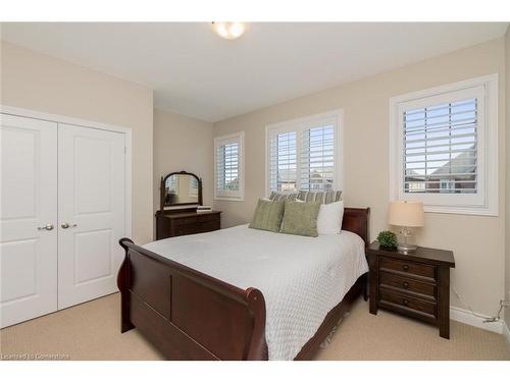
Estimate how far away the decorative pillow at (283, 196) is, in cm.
319.3
